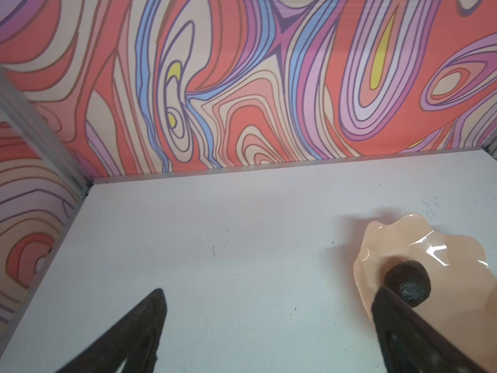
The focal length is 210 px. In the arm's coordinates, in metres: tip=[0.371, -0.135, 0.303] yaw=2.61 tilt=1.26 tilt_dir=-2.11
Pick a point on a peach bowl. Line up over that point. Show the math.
Peach bowl: pixel (484, 315)
Spot straight below the gripper: below the picture
Gap right in the picture ≈ 0.350 m
Gap up in the picture ≈ 0.062 m
Picture right, in the arm's axes = (cos(yaw), sin(yaw)) = (cos(2.61), sin(2.61)) = (-0.862, 0.507)
Picture up, in the arm's axes = (-sin(yaw), cos(yaw)) = (-0.507, -0.862)
Move = gap right × picture right + gap up × picture up = 0.350 × (-0.862, 0.507) + 0.062 × (-0.507, -0.862) = (-0.333, 0.124) m
New position = tip + move = (0.371, -0.135) + (-0.333, 0.124) = (0.038, -0.011) m
Length of the move = √((-0.333)² + 0.124²) = 0.355 m
Lined up before the move (within 0.02 m)? 0.355 ≥ 0.02, so no
